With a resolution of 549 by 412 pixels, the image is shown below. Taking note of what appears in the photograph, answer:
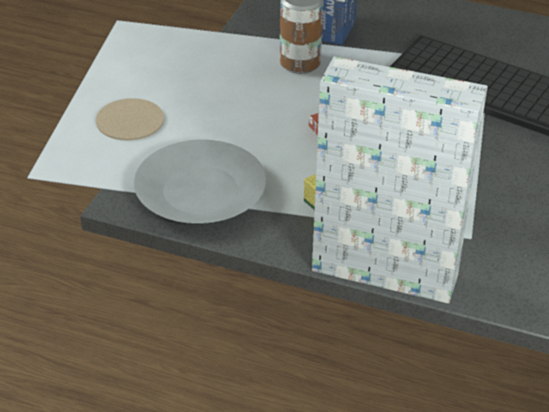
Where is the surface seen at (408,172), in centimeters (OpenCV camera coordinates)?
(15.6, -3.8, 136.0)

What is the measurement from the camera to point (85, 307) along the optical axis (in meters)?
2.674

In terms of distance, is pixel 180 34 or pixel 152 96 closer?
pixel 152 96

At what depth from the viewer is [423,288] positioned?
57.76 inches

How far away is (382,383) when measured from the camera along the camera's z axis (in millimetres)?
2511

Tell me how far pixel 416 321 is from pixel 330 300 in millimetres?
203

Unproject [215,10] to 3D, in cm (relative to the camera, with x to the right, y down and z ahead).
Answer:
(-18.5, -61.4, 366.9)

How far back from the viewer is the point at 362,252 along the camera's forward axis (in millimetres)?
1462

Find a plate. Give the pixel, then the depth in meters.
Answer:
(200, 181), 1.641 meters

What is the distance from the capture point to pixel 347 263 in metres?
1.482

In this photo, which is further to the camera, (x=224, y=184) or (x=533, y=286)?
(x=224, y=184)

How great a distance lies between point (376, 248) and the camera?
4.758 ft

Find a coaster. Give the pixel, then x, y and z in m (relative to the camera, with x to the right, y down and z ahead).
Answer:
(129, 119), at (-0.217, -0.129, 1.750)

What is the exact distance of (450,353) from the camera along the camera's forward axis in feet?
8.462

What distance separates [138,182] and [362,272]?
34.7cm

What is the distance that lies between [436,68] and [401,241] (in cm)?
49.7

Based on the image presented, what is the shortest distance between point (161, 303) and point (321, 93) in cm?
143.7

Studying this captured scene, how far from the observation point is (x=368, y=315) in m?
2.665

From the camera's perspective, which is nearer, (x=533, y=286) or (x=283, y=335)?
(x=533, y=286)
